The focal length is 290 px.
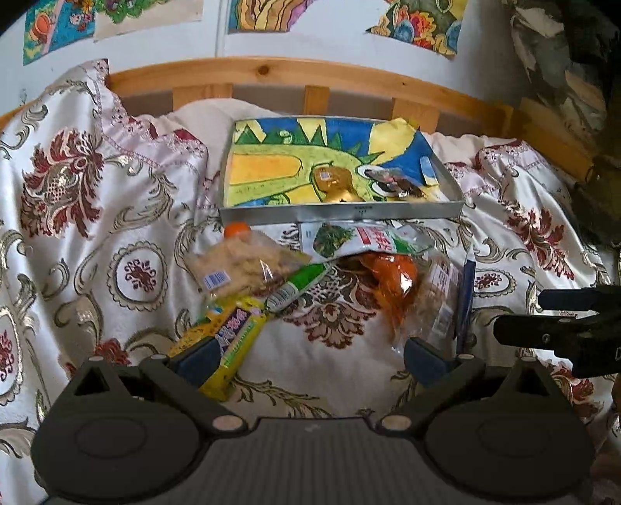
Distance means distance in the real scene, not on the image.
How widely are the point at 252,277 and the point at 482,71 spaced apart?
752mm

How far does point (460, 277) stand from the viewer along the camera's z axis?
27.2 centimetres

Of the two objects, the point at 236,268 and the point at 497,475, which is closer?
the point at 497,475

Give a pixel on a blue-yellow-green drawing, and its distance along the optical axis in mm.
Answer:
(285, 173), 427 mm

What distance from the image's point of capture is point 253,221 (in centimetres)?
35.2

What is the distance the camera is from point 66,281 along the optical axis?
7.82 inches

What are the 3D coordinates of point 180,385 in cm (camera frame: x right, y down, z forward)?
(-3.8, 3.3, 7.3)

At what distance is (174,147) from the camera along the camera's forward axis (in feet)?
1.18

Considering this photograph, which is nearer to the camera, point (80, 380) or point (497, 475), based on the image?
point (497, 475)

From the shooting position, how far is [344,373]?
0.22m

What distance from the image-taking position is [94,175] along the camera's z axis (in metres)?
0.28

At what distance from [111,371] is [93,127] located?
0.41 m

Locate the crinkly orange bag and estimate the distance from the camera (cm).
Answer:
(392,284), 26.8 cm

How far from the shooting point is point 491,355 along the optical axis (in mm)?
213

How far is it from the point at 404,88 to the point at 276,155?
0.31 meters

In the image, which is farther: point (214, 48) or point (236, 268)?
point (214, 48)

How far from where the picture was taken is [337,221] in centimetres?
37.3

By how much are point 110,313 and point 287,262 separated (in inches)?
6.77

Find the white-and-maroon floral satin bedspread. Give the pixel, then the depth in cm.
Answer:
(97, 241), 24.8 cm

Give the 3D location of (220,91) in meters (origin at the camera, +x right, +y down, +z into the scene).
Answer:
(-0.173, -0.333, 0.443)
